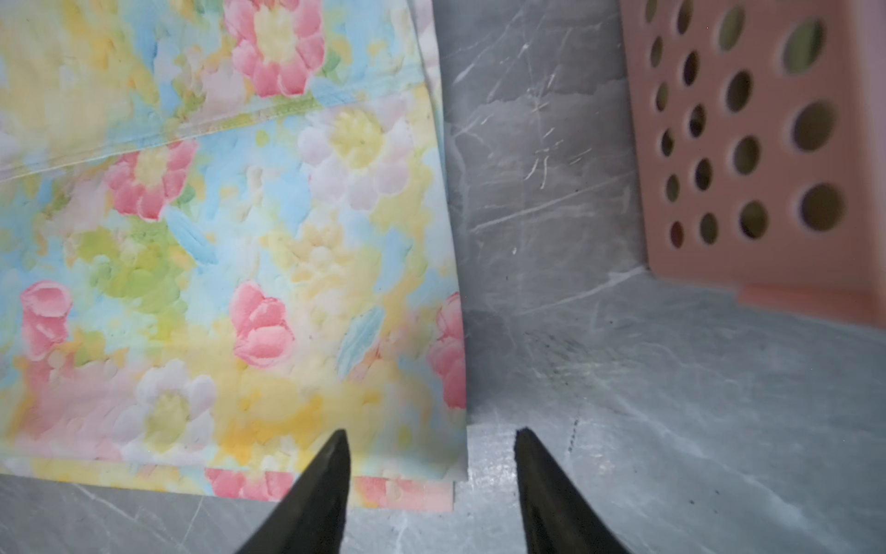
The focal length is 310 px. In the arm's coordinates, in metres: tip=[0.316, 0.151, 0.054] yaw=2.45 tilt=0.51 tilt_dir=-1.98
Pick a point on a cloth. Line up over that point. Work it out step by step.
Cloth: pixel (232, 306)
Going straight down, the gripper lands at: (438, 414)
Error right in the image ≈ -0.090 m
Error up in the image ≈ 0.035 m
Image right, in the arm's axes = (cos(yaw), sin(yaw)) = (cos(2.45), sin(2.45)) = (-0.770, 0.638)
Image up, in the arm's axes = (-sin(yaw), cos(yaw)) = (-0.638, -0.770)
Move = error right * image right + error up * image up = -0.090 * (-0.770, 0.638) + 0.035 * (-0.638, -0.770) = (0.047, -0.084) m
New position = tip + move = (0.316, 0.151) + (0.047, -0.084) = (0.363, 0.067) m
Length of the move = sqrt(0.047^2 + (-0.084)^2) = 0.096 m
Lined up before the move (within 0.02 m)? 0.096 >= 0.02, so no
